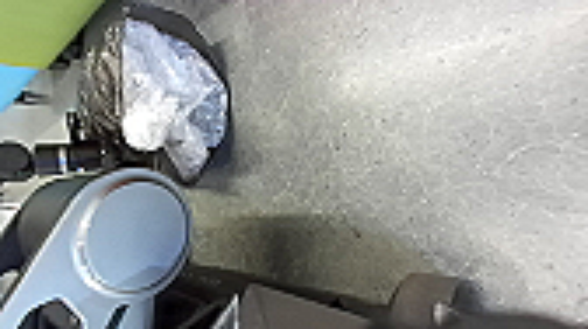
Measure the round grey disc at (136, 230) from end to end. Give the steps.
Real size ≈ 10.5 cm
Edges: (136, 183), (136, 288)
Size in pixels = 288 − 183 = 105 px
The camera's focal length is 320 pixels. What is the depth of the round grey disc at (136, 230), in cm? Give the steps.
Depth = focal length × real size / size in pixels = 320 × 10.5 / 105 = 32.0 cm
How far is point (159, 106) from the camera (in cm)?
48.7
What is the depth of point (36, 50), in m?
0.86
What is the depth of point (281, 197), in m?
0.54
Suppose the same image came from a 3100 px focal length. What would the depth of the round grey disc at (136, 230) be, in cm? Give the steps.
Depth = focal length × real size / size in pixels = 3100 × 10.5 / 105 = 310.0 cm
